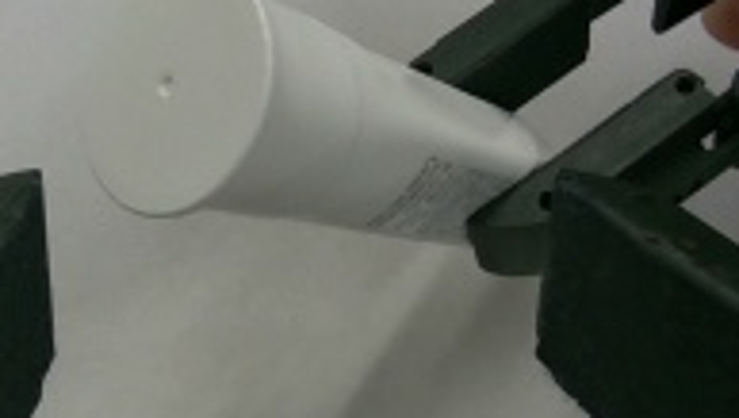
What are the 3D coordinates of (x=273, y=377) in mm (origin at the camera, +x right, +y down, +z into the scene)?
(-21, 36, 178)

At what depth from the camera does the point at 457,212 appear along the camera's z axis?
145 mm

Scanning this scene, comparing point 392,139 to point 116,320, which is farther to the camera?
point 116,320

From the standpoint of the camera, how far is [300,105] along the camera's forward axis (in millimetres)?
101

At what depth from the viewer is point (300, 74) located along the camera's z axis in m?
0.101

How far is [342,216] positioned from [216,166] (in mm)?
29

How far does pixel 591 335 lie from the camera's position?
0.311ft

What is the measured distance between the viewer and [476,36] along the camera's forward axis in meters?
0.159

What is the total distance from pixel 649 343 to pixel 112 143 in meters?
0.066

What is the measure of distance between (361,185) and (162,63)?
3.3 centimetres

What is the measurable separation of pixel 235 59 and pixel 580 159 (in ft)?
0.225

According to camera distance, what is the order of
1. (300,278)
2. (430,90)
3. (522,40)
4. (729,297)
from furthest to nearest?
(300,278) > (522,40) > (430,90) > (729,297)

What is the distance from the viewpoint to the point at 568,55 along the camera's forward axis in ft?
0.550

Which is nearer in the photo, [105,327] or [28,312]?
[28,312]

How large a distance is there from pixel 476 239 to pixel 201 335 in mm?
66

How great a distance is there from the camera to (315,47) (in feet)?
0.343

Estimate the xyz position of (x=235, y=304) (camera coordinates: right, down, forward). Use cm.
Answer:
(-3.1, 2.2, 18.7)

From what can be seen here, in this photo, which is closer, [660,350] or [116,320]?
[660,350]

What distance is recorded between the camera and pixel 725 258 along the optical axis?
0.083 meters

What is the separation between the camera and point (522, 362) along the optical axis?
0.656 ft

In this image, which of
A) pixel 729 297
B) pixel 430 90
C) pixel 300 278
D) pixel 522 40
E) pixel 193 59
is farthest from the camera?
pixel 300 278

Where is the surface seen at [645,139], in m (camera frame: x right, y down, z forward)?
(0.043, -0.011, 0.142)

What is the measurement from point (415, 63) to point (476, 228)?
0.034 m
